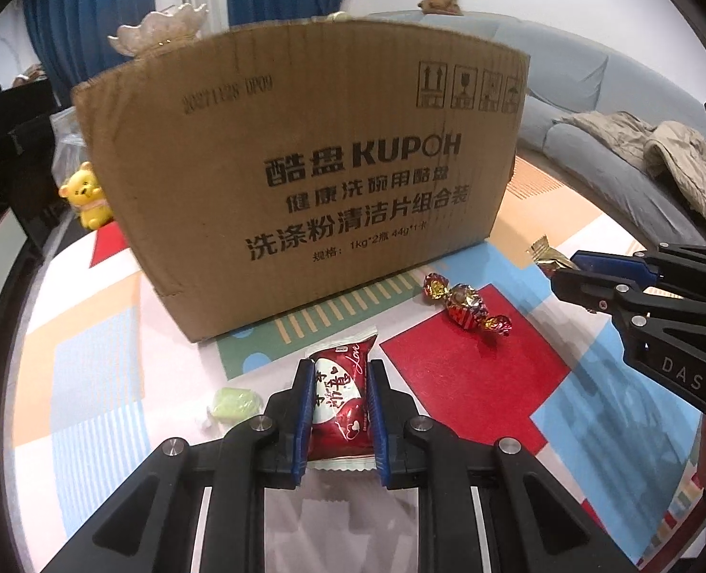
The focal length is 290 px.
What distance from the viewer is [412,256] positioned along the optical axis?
188mm

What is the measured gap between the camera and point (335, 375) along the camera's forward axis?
10.7cm

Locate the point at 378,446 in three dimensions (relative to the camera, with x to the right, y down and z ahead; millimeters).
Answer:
(8, 45, 75)

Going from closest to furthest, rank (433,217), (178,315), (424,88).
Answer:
(424,88)
(178,315)
(433,217)

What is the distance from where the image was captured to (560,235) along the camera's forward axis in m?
0.239

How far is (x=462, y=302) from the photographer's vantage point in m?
0.162

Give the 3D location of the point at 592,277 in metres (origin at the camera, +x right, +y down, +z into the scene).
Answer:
(0.117, -0.005, 0.108)

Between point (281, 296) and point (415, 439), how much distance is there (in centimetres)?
11.2

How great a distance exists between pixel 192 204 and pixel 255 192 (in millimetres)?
26

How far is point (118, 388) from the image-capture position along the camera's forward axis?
0.445 feet

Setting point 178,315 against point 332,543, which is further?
point 178,315

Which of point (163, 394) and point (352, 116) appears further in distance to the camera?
point (163, 394)

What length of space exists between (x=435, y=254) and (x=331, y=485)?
6.19 inches

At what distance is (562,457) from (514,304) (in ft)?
0.353

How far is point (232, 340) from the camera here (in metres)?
0.164

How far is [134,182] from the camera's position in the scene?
0.081 m

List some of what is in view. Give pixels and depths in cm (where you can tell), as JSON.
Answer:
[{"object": "small green candy", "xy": [234, 401], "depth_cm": 13.6}, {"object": "red-and-gold twist-wrapped candy", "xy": [466, 303], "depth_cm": 16.0}, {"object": "large brown cardboard box", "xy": [296, 183], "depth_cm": 11.7}, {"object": "red snack packet", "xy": [342, 399], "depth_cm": 9.9}, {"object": "yellow bear toy", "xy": [84, 195]}]

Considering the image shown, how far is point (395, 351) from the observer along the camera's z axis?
0.160 m
